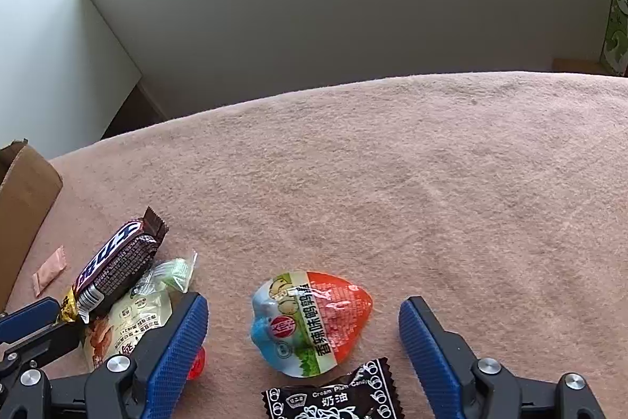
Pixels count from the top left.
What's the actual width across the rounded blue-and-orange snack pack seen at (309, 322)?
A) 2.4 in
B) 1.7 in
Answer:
B
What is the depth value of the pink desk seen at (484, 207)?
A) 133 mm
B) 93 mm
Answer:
A
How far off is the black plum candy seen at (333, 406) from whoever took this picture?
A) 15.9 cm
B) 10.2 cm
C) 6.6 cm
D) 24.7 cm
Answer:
B
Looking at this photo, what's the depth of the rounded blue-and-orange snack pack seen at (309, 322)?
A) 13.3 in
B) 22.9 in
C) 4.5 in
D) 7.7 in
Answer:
C
